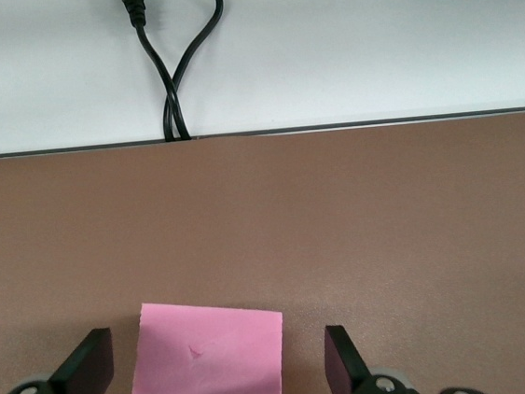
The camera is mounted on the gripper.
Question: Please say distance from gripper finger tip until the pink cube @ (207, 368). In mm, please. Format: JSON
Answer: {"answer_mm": 16}

